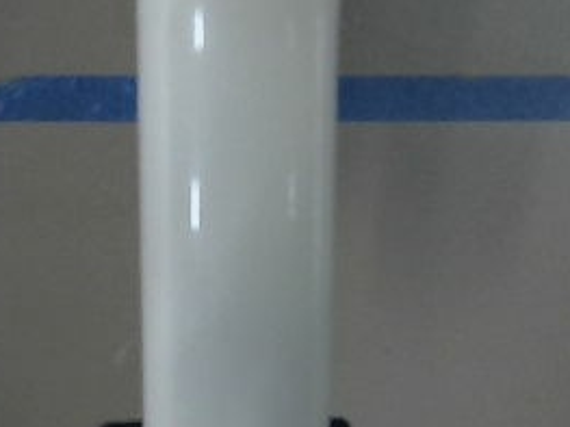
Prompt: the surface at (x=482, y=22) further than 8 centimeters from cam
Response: Yes

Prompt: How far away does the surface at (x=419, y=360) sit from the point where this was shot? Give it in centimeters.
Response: 23.7 centimeters

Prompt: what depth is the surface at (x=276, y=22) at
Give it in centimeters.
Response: 11.7 centimeters

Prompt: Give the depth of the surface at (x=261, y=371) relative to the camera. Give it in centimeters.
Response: 12.8 centimeters

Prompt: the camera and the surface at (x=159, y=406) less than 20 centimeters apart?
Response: Yes

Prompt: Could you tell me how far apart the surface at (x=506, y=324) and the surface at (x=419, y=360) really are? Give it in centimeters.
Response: 2.1 centimeters

